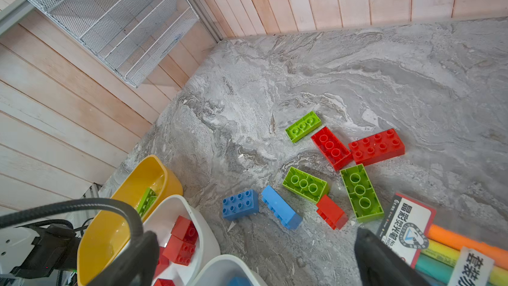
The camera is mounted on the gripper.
If you scanned the image starting at its right edge, which would you reach last, the blue brick located at 285,214 or the green brick located at 368,209? -> the blue brick
If motion from the blue brick located at 285,214's position to the green brick located at 368,209's position continued one more equal step, would it end up to the right or left of the green brick located at 368,209? -> right
